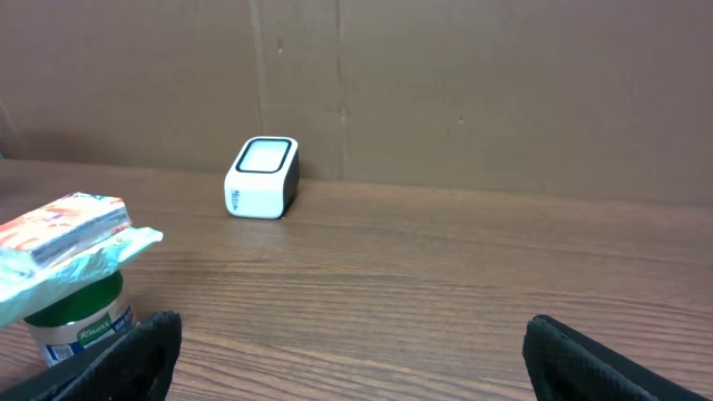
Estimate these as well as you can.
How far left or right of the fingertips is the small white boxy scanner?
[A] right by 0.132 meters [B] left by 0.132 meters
B
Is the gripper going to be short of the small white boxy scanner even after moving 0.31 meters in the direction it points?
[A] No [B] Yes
B
